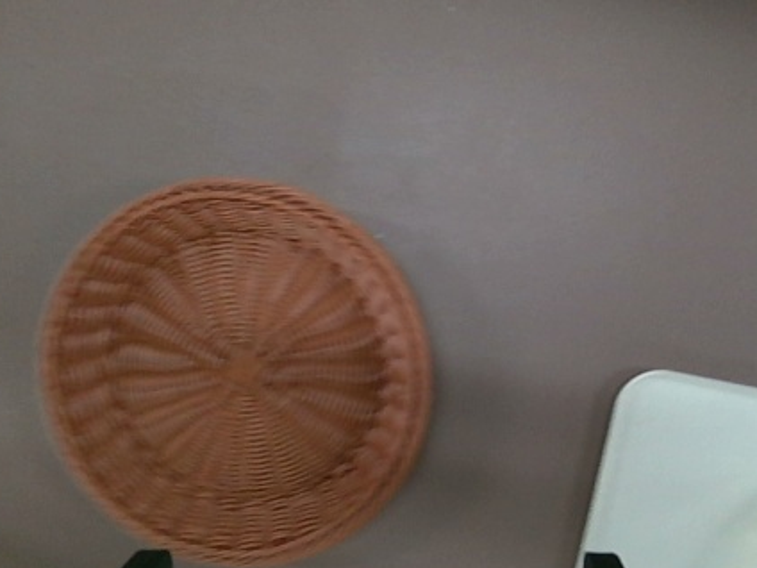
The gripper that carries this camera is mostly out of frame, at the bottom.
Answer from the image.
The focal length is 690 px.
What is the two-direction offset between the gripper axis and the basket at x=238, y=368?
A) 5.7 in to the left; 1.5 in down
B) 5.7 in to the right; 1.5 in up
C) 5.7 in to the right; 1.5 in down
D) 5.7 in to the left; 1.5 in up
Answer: A)
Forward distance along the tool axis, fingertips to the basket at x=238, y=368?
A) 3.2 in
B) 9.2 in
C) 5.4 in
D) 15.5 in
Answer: D)
